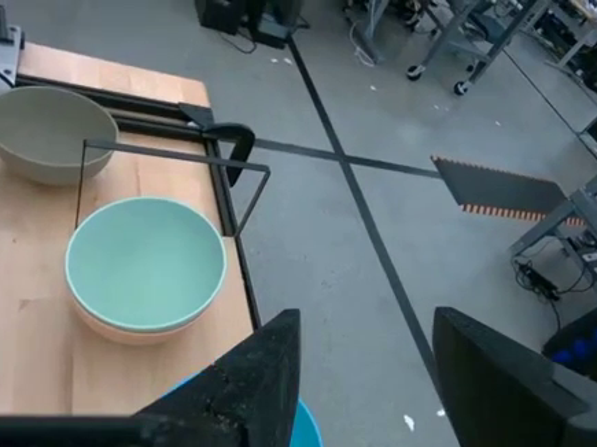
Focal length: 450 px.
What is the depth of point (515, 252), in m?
2.697
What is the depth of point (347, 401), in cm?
159.8
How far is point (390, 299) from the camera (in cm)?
201.4
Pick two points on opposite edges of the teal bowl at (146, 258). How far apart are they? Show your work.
Actual size: about 14.8 cm
Edges: (65, 266), (225, 266)
Size in the image = 225 - 65 = 160 px
